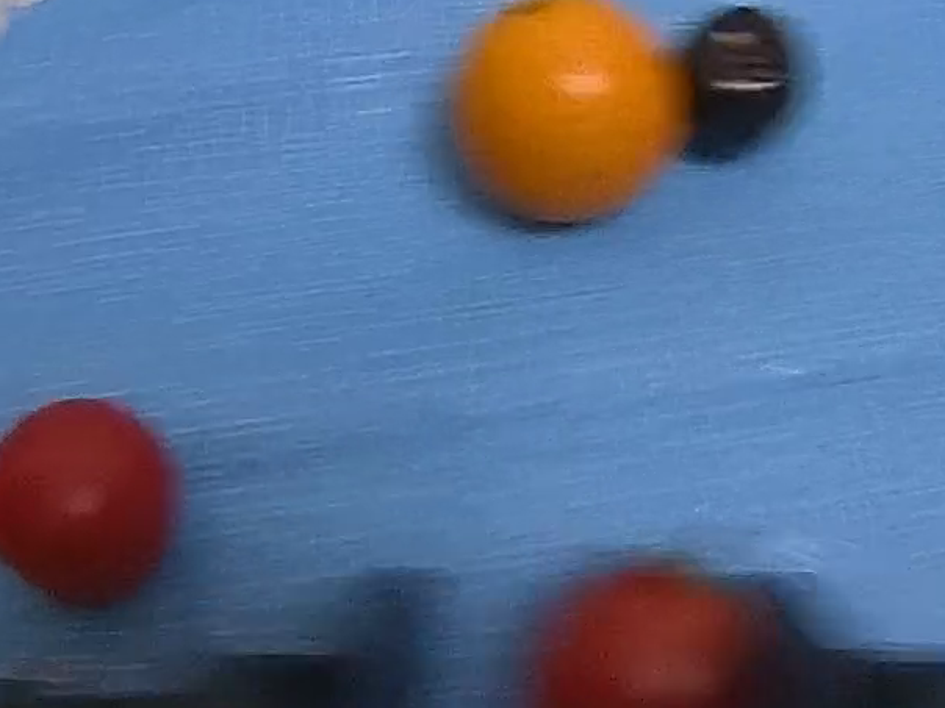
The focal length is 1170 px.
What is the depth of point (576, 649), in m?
0.13
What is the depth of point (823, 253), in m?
0.20
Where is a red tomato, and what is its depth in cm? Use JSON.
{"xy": [74, 504], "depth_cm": 15.5}
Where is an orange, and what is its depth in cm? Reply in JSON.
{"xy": [570, 108], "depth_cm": 18.5}
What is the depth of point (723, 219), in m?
0.20
